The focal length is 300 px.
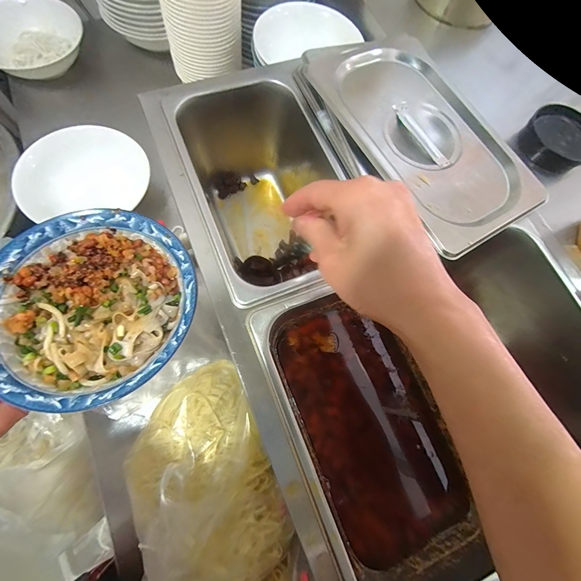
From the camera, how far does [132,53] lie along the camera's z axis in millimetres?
641

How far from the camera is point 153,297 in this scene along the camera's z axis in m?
0.28

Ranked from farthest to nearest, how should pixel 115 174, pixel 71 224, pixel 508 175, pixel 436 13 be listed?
pixel 115 174 → pixel 436 13 → pixel 508 175 → pixel 71 224

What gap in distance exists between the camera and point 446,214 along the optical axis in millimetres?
296

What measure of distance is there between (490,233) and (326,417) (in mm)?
241

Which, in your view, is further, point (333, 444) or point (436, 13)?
point (436, 13)

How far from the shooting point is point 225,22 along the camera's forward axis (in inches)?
18.76

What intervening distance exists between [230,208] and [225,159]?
71 mm

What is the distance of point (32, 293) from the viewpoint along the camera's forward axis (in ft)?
0.88

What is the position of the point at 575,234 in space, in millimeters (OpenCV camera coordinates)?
(333, -66, 347)

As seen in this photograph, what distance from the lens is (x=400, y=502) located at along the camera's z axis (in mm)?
289

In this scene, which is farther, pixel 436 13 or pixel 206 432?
pixel 436 13

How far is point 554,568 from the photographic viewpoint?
11.6 cm

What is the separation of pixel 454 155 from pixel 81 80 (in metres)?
0.79

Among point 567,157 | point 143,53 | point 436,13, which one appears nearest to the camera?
point 567,157

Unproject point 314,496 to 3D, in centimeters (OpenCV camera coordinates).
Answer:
(1.8, 15.6, 22.6)

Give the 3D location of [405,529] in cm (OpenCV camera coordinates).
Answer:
(10.6, 22.1, 27.5)

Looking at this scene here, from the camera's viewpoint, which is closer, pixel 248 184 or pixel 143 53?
pixel 248 184

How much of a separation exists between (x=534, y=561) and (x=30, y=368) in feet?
1.11

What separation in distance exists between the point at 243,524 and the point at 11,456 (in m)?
0.52

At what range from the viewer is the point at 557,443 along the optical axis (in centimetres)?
12.4

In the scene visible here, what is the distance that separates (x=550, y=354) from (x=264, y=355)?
14.84 inches

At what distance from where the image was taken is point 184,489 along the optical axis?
34.3 cm
